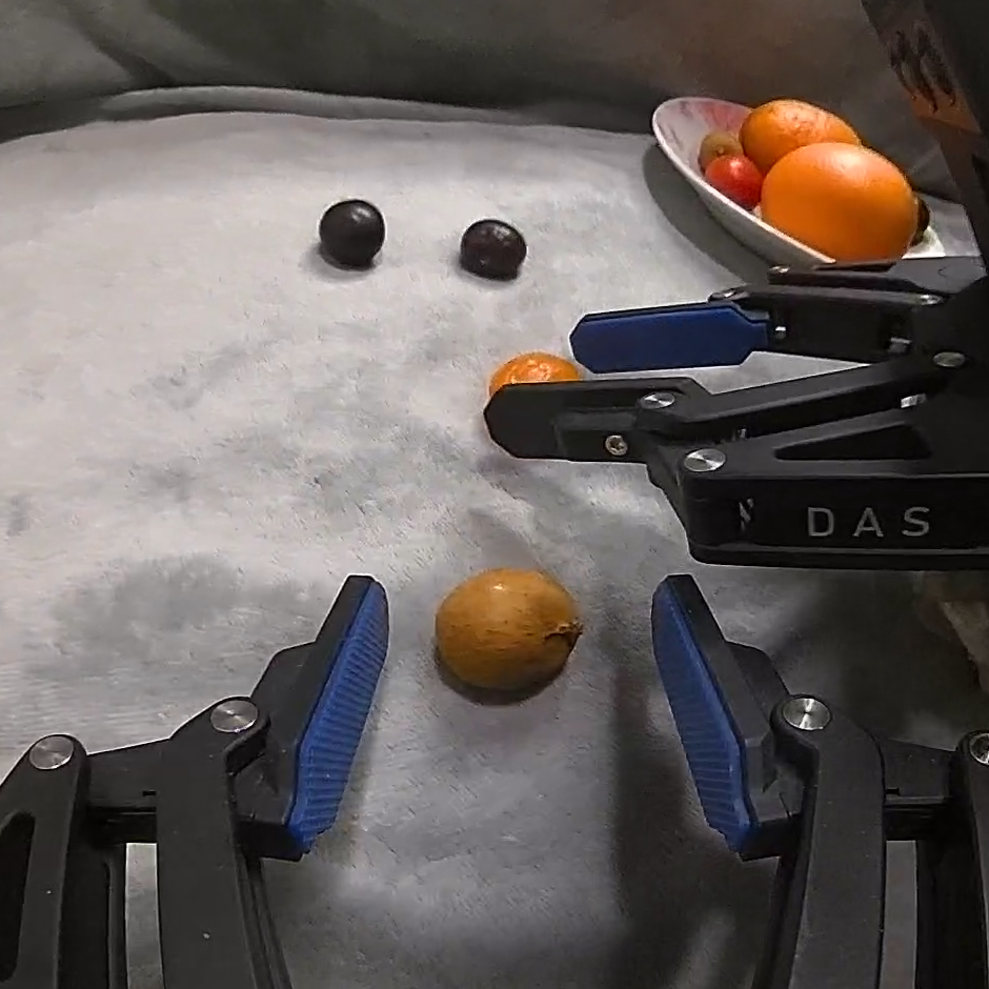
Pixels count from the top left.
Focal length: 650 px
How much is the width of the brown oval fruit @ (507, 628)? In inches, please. About 1.2 inches
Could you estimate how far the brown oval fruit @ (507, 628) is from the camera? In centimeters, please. About 12.3 centimeters
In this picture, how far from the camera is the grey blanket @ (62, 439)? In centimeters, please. About 14.7 centimeters
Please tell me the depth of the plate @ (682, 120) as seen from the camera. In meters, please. About 0.322 meters
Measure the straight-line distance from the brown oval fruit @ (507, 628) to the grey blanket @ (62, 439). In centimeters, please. About 13.2 centimeters
